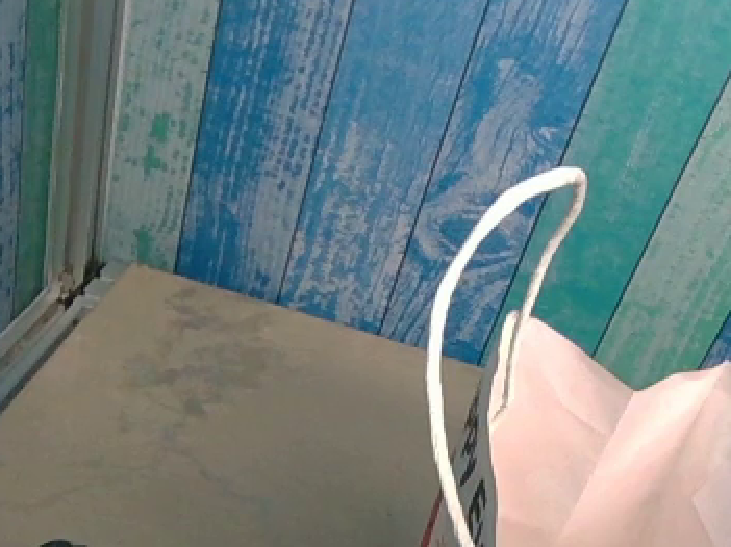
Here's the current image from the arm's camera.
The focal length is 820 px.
1. Please estimate how far point 132,394 lies from point 677,389. (in inches) Reply in plain English.
Between point 132,394 and point 677,389, the distance is 16.1 in.
2. So which is further, point 130,7 or point 729,471? Reply in plain English.
Given point 130,7 and point 729,471, the farther one from the lens is point 130,7.
3. which one closer to camera, point 669,34 or point 677,389? Reply in plain English.
When point 669,34 and point 677,389 are compared by distance to the camera, the closer is point 677,389.
4. What is the distance between the camera and point 477,265, in inches? Reply in plain English.
The distance from the camera to point 477,265 is 27.4 in.
5. What's the range from the camera to point 325,354, in inches? Reply in plain English.
The scene depth at point 325,354 is 26.8 in.
6. If I'm looking through this camera, how far away is point 132,394, in inches? Reply in plain English.
The estimated depth of point 132,394 from the camera is 23.3 in.
7. Using depth, how far is point 325,354 from point 477,265, in inches? Reply in plain English.
Point 477,265 lies at a distance from point 325,354 of about 5.9 in.
